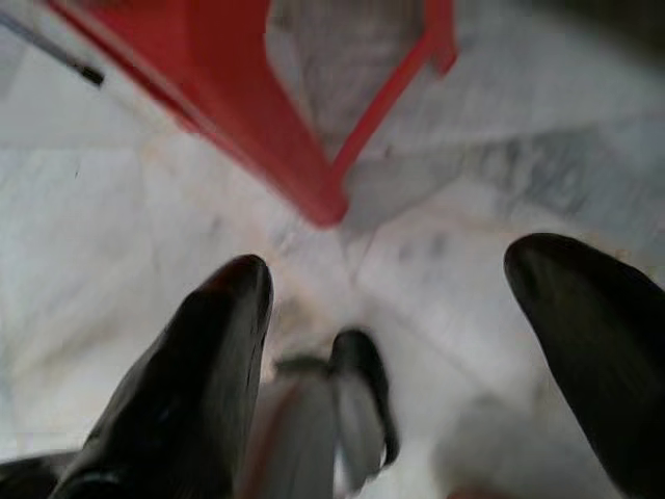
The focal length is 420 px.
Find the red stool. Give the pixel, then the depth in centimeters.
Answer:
(260,114), 31.3 centimeters

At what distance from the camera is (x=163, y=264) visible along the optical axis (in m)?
0.712

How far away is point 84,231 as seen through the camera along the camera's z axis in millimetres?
748

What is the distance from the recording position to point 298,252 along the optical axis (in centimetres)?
66.8

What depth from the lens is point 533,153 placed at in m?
0.616

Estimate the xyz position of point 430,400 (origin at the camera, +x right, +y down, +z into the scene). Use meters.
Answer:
(0.144, 0.226, 0.617)

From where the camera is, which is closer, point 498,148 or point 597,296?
point 597,296

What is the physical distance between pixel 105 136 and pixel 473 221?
64.5 centimetres

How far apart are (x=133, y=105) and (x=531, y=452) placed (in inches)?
33.15

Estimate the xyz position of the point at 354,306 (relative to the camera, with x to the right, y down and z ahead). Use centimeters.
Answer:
(3.4, 9.2, 64.8)

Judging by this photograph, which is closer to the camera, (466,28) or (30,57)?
(466,28)

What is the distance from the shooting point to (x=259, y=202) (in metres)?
0.683

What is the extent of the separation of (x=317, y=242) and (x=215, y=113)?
401 mm

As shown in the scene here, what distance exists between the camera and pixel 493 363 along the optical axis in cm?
60.4

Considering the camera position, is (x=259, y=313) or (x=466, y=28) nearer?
(x=259, y=313)

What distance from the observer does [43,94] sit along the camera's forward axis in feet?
2.582

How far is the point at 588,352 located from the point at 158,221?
0.731 meters

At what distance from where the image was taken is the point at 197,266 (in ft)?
2.295
